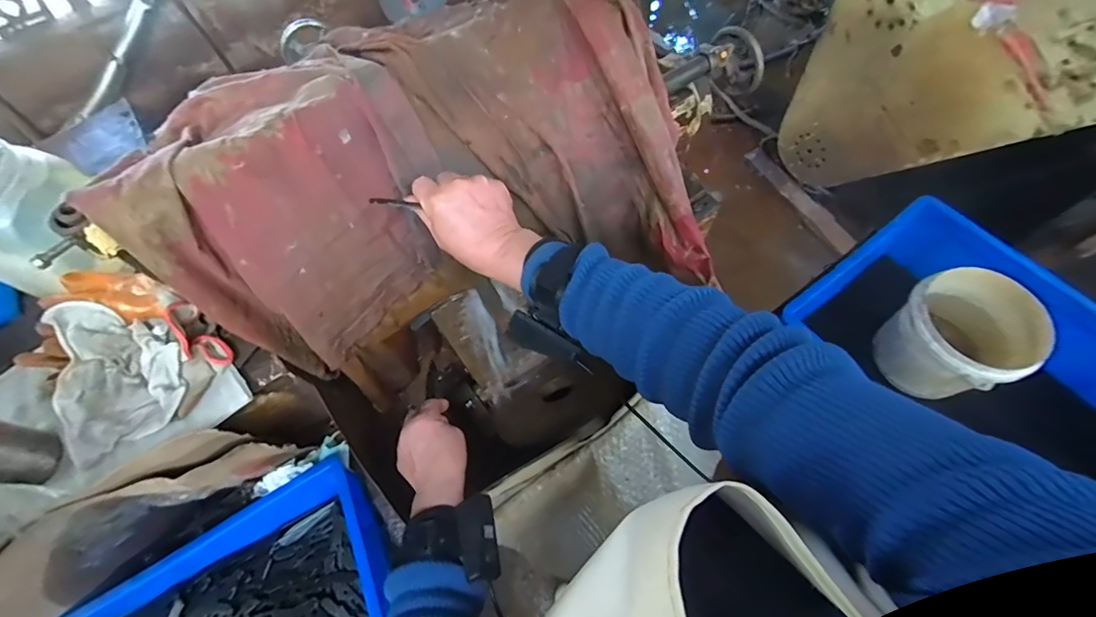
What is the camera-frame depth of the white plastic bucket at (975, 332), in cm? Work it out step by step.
Edge pixels: (872, 339), (1055, 339)
Actual span across the line of sight ~ 26.8 cm
Span in the image = 1055 - 872 = 183 px
Focal length ~ 490 px
Distance = focal length * actual span / span in the image = 490 * 26.8 / 183 = 71.8 cm
